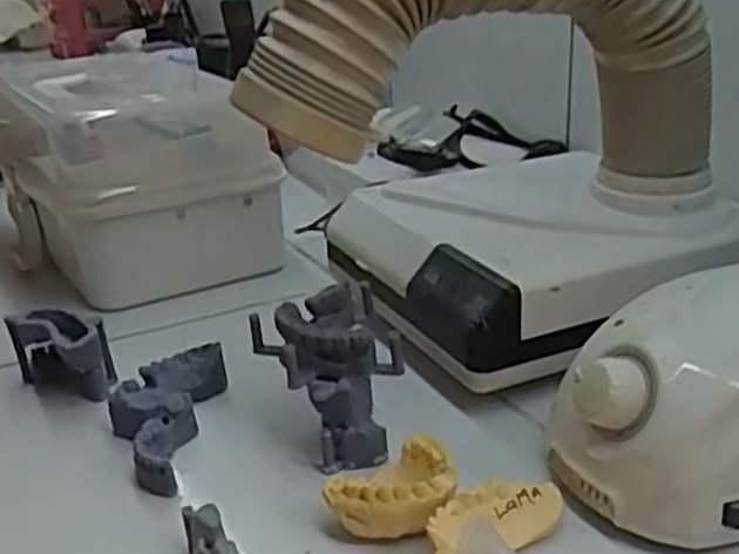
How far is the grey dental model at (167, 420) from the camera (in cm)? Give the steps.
Edge pixels: (218, 342), (147, 492)
Real span ≈ 8.3 cm
Span in pixels = √((218 - 147)² + (492 - 342)²) = 166 px
Focal length ≈ 860 px
Depth = focal length · real span / span in pixels = 860 · 8.3 / 166 = 43.0 cm
